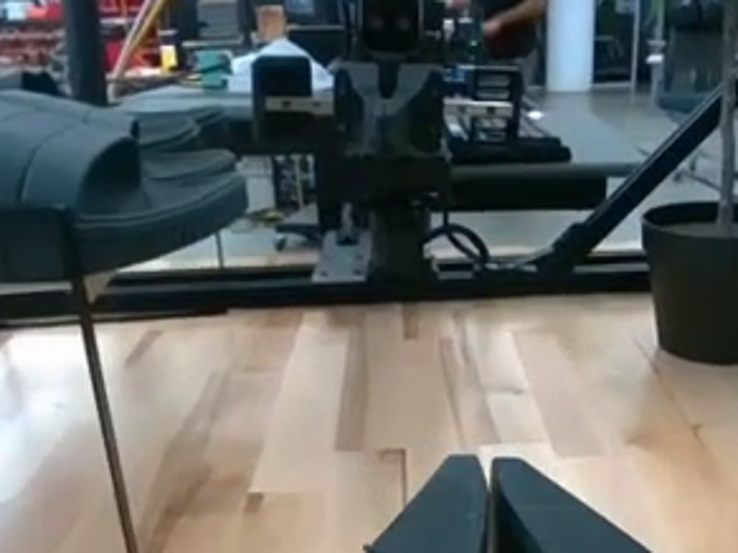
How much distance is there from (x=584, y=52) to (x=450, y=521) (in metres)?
3.667

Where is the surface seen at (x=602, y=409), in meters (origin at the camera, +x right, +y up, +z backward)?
(0.165, -0.094, -0.568)

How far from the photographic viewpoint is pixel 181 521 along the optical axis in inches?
18.91

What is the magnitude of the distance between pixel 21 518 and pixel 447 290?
1.366 ft

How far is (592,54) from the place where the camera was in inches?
138.09

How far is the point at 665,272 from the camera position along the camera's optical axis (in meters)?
0.627

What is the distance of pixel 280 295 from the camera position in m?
0.778

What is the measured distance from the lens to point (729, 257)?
0.602m

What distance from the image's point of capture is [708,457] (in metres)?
0.503

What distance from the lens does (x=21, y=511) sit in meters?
0.498

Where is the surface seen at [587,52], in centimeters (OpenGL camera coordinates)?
(92.1, 93.9, -350.0)

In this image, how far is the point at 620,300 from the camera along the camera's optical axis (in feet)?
2.450

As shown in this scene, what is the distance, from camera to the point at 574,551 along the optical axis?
0.244 ft

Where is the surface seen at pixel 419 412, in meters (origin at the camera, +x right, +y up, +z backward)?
(0.037, -0.097, -0.580)
